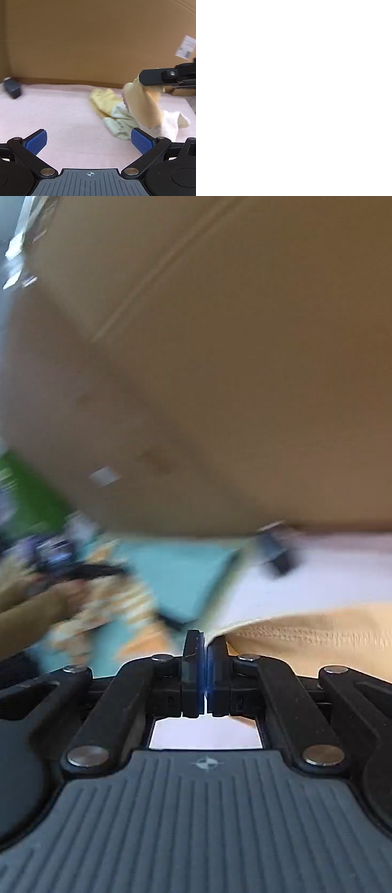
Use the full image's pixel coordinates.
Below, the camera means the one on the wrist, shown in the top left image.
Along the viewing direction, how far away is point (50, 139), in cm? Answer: About 35.3 centimetres from the camera.
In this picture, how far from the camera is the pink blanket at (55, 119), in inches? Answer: The camera is 15.8 inches from the pink blanket at (55, 119).
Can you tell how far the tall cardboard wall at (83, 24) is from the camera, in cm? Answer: It's 33.1 centimetres away.
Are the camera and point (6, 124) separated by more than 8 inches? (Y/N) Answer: Y
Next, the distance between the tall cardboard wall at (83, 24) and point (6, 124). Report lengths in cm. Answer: roughly 35.4 centimetres
